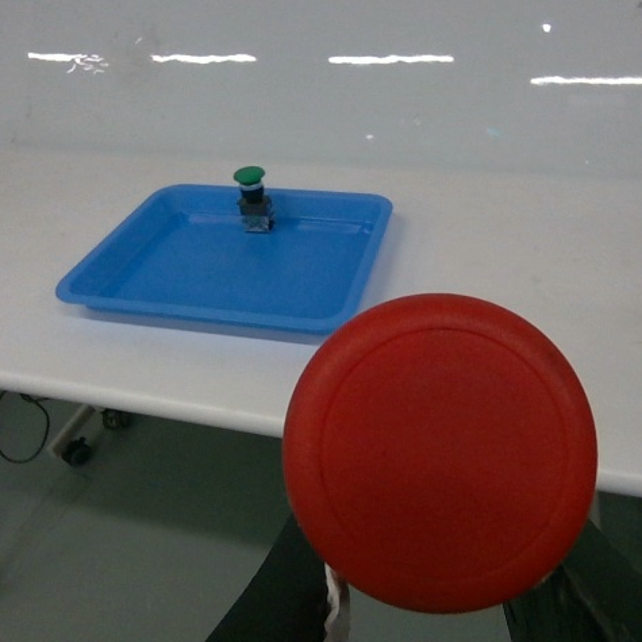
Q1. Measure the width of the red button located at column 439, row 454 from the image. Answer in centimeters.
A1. Something like 3.7 centimeters.

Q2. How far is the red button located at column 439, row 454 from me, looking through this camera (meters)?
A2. 0.063 meters from the camera.

